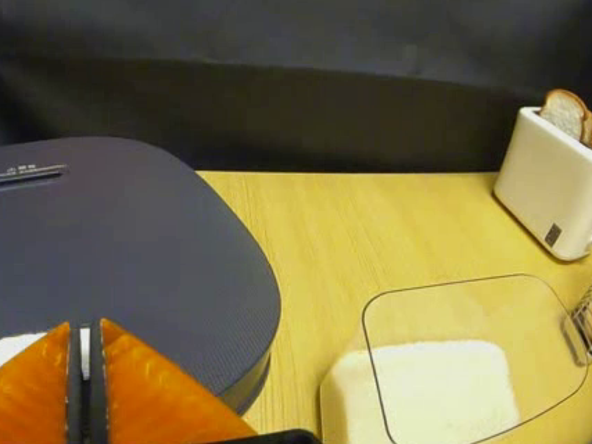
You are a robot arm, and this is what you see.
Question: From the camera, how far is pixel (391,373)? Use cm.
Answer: 32.9 centimetres

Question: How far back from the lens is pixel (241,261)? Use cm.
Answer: 18.3 centimetres

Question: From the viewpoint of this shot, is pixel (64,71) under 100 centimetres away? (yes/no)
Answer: yes

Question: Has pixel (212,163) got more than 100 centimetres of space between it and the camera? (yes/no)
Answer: no

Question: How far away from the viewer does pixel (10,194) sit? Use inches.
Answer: 7.7 inches

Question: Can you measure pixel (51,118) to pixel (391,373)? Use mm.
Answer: 595 millimetres

